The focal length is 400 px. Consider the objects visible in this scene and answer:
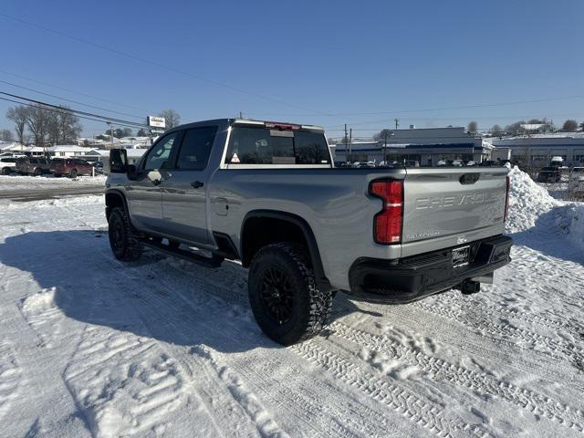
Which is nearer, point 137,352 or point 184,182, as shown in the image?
point 137,352

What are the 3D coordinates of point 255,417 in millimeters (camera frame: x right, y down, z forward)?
(-234, 1288, 2586)

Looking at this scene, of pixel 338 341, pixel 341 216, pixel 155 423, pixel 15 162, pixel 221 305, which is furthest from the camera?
pixel 15 162

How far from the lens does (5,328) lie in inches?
154

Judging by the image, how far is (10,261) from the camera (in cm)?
646

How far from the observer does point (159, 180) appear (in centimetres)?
525

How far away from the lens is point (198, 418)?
101 inches

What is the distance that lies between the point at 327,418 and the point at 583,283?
14.9 ft

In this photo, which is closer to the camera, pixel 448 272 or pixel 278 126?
pixel 448 272

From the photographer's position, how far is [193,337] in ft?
12.1

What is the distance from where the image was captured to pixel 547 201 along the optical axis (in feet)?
31.8

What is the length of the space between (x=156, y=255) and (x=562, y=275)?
626 centimetres

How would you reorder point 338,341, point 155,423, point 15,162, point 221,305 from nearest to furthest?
point 155,423, point 338,341, point 221,305, point 15,162

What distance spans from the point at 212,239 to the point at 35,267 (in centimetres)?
338

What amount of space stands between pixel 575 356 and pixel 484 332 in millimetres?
722

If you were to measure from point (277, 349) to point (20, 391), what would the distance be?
1.95 m

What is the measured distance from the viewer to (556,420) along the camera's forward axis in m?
2.58

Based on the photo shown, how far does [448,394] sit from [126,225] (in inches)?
203

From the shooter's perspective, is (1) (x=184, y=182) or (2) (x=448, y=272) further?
(1) (x=184, y=182)

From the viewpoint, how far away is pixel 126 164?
6.09 metres

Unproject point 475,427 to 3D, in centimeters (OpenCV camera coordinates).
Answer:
(116, 131, 251)

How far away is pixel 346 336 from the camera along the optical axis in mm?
3768

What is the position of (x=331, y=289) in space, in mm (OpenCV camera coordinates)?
(328, 585, 3295)
